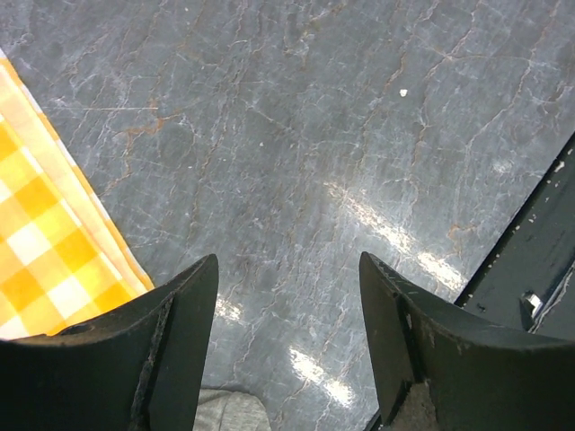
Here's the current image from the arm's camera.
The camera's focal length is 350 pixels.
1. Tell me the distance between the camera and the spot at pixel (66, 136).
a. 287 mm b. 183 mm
a.
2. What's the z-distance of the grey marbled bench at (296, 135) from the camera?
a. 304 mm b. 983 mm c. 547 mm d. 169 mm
a.
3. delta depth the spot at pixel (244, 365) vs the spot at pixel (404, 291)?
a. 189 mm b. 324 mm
a.
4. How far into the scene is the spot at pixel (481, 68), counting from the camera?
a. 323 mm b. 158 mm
a.
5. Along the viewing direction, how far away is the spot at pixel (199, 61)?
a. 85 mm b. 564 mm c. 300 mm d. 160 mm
c.
